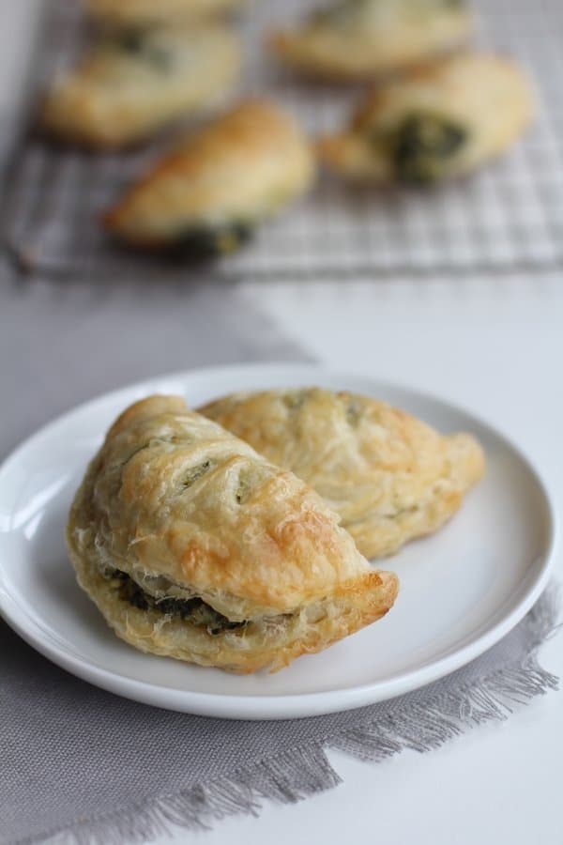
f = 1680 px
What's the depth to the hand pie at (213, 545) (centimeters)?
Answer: 47 centimeters
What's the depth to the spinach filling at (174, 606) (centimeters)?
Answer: 49 centimeters
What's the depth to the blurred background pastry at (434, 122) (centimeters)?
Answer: 82 centimeters
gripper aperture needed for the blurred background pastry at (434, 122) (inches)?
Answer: 2 inches
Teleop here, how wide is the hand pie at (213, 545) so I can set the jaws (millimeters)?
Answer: 64 millimeters
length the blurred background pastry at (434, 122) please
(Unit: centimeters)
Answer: 11 centimeters
